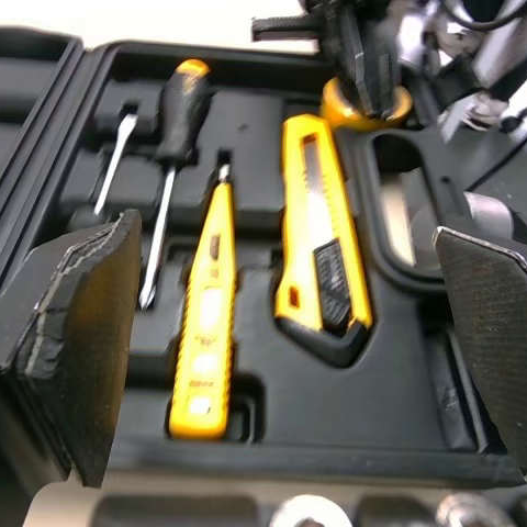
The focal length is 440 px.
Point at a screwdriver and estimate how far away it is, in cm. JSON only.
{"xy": [201, 387], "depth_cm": 13.5}
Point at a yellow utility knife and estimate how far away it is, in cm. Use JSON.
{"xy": [323, 306], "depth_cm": 15.5}
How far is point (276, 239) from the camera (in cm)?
18.8
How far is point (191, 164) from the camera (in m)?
0.208
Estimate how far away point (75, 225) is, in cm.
17.3
